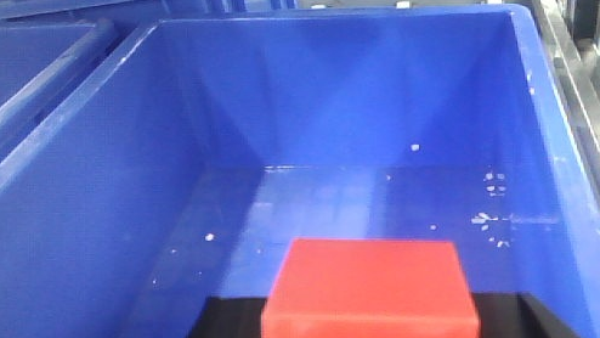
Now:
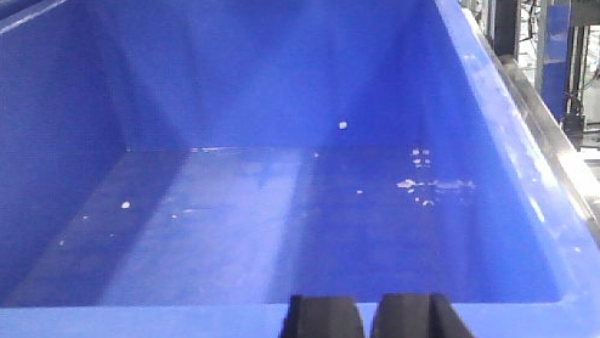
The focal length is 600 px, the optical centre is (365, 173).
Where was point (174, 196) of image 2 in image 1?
[253, 227]
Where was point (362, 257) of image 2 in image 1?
hidden
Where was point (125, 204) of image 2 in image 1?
[209, 236]
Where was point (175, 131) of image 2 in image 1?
[251, 150]
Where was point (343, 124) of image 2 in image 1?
[415, 146]
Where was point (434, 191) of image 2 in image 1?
[508, 228]
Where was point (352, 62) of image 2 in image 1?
[427, 89]
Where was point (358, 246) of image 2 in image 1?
hidden
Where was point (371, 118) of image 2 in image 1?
[444, 141]
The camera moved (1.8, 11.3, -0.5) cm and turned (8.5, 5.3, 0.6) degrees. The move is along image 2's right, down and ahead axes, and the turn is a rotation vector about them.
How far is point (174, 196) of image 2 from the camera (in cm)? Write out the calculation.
Match in image 1: (253, 227)
Lens distortion: small
With the camera's turn undone = (253, 227) rotated by (-8.5, -5.3, -0.6) degrees = (192, 323)
Disparity in y = 323 - 196 = 127 px
Pixels from centre = 323 - 173 = 150 px
Depth = (focal length * move down - pixels from centre * move ahead) / disparity = (600 * 11.3 - 150 * (-0.5)) / 127 = (6780 - (-75)) / 127 = 6855 / 127 = 54.0 cm
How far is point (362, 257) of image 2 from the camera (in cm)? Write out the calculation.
Match in image 1: hidden, so can't triangulate
Depth by eye ~ 45.7 cm
